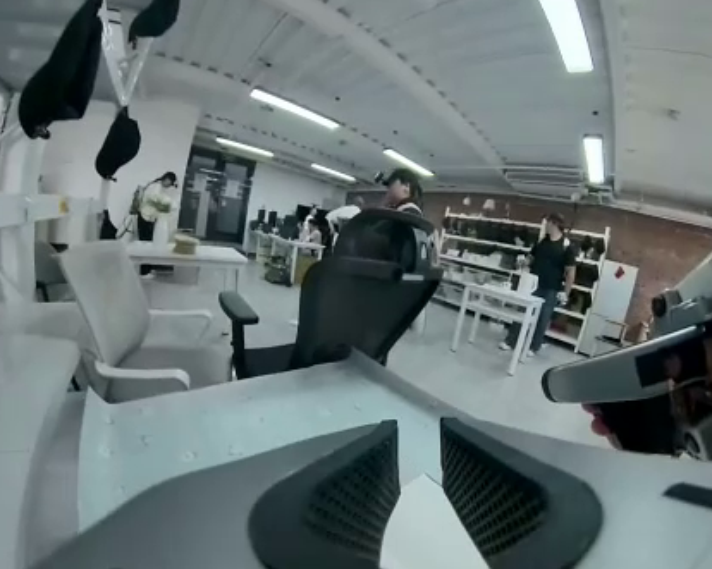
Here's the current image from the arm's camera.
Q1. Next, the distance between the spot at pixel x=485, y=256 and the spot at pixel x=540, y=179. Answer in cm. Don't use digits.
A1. One hundred sixty-seven centimetres.

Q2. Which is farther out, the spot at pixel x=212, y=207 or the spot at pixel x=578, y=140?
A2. The spot at pixel x=212, y=207.

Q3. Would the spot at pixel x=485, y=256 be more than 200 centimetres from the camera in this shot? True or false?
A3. True.

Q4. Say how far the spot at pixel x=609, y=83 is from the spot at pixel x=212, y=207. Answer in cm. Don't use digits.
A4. Six hundred ninety centimetres.

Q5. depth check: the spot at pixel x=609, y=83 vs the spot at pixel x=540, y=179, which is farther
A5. The spot at pixel x=540, y=179.

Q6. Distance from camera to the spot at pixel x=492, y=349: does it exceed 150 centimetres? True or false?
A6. True.

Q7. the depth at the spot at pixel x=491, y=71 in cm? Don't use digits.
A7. One hundred eighty-five centimetres.

